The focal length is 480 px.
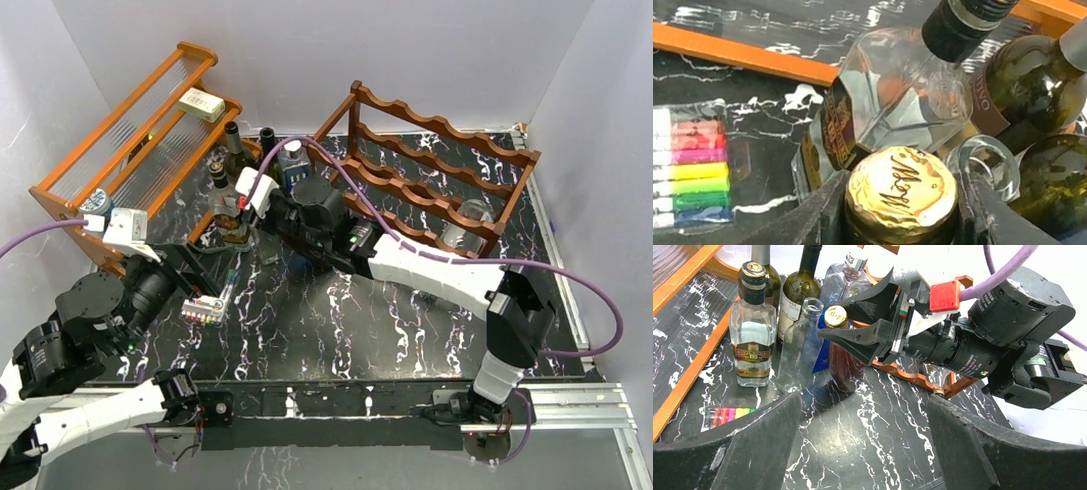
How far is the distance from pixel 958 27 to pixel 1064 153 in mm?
114

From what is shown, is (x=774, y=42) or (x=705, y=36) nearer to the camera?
(x=705, y=36)

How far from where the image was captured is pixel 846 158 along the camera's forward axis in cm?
30.4

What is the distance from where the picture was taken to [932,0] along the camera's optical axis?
1.911ft

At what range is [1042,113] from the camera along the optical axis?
30.1 cm

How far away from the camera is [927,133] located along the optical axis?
0.269 metres

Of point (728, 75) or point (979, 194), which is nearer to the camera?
point (979, 194)

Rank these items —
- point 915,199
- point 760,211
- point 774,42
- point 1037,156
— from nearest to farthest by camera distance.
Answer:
point 915,199, point 1037,156, point 760,211, point 774,42

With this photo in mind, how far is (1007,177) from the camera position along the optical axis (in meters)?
0.188

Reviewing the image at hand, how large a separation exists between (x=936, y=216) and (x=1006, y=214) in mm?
16

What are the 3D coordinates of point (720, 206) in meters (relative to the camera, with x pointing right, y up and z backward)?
(-0.114, -0.066, -0.384)

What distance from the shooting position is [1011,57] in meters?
0.309

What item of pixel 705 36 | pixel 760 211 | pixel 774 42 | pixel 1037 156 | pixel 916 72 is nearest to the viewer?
pixel 916 72

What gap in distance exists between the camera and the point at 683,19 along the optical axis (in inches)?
17.81

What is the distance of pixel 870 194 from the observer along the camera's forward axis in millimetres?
112

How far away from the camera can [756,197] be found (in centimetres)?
40.8

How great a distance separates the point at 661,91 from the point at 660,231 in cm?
12.1

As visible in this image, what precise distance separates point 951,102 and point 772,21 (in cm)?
28.2

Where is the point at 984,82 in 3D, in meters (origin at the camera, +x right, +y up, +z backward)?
(0.079, 0.027, -0.320)

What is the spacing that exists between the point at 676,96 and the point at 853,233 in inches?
13.85

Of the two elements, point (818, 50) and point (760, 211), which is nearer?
point (760, 211)

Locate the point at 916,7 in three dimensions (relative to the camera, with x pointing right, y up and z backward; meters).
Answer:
(0.057, 0.138, -0.569)

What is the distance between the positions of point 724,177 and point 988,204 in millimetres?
321
